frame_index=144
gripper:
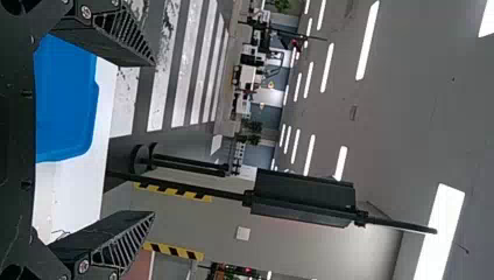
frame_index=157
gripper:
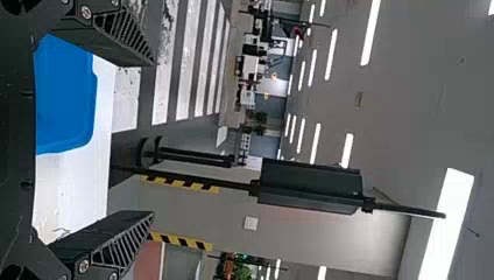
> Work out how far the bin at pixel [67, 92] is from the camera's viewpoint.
Around 1.3 ft.
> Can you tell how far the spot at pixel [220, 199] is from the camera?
Around 8.2 ft.
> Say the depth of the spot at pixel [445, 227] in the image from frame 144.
Around 6.3 ft.
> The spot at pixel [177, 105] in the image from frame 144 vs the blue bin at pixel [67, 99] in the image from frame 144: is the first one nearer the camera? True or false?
False.
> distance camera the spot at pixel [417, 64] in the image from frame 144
Around 9.0 ft.
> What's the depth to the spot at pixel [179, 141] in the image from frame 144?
Around 12.7 ft.
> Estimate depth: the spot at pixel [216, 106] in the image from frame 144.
Around 20.9 ft.
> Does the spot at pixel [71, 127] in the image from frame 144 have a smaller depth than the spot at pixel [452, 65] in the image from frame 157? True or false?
True.
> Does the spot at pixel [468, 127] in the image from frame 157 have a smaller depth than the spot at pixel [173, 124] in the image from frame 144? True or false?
True.
